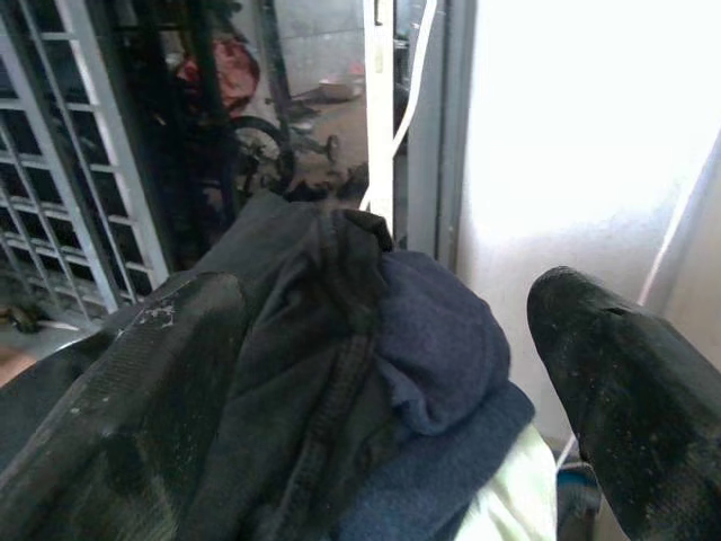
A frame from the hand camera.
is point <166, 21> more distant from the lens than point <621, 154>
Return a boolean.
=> True
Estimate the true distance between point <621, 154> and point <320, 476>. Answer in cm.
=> 59.2 cm
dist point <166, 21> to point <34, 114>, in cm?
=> 33.7 cm
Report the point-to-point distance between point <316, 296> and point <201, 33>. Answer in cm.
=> 96.3 cm
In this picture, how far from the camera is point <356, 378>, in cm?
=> 18.6 cm
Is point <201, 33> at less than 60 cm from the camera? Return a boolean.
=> False
